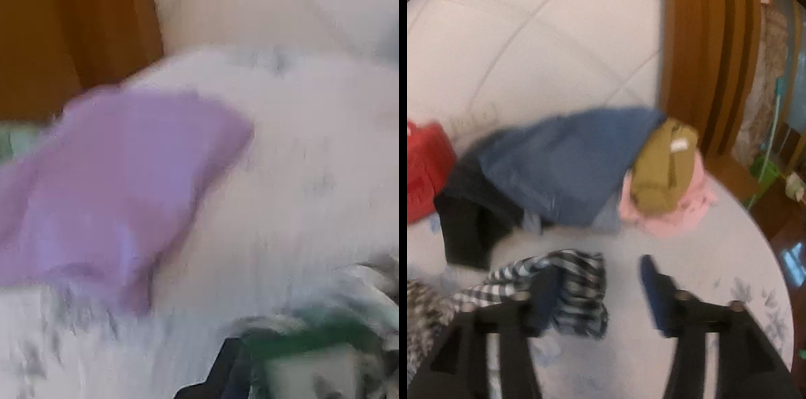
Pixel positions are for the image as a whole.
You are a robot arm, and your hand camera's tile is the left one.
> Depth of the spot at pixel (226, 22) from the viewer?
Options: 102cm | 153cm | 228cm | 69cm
69cm
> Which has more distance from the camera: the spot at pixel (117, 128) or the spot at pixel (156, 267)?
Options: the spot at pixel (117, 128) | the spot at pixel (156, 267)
the spot at pixel (117, 128)
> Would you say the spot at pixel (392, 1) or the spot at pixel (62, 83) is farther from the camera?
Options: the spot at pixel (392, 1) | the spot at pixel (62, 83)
the spot at pixel (62, 83)
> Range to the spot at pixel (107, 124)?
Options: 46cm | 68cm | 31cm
46cm
